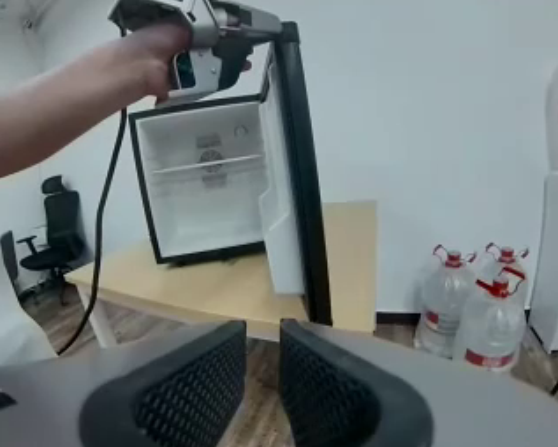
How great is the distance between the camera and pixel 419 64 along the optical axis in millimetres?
1059

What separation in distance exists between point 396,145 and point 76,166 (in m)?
2.61

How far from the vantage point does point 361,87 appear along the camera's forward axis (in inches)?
46.64

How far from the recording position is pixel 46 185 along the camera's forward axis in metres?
2.11

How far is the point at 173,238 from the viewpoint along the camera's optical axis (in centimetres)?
81.1

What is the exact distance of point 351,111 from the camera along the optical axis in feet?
4.05

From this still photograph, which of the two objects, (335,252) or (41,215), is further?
(41,215)

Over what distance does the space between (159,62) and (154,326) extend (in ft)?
6.14

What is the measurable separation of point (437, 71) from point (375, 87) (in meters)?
0.31

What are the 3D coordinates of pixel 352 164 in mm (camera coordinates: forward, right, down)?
(1307, 377, -294)

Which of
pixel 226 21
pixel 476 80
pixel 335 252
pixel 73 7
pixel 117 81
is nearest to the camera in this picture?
pixel 117 81

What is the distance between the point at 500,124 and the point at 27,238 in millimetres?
3707

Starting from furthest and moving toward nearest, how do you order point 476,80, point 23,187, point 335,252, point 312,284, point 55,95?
point 23,187 → point 476,80 → point 335,252 → point 312,284 → point 55,95

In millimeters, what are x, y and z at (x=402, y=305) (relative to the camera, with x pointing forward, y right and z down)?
(1421, 687, 466)

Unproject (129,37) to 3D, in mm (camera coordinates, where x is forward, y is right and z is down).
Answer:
(199, -145, -178)

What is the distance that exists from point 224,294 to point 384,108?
3.678ft

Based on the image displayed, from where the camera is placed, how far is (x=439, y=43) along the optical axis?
0.99m

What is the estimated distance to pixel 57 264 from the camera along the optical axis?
2031 millimetres

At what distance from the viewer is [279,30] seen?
0.928ft

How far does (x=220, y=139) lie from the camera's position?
2.984ft

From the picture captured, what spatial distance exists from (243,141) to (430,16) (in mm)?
1105

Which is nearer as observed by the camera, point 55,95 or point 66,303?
point 55,95
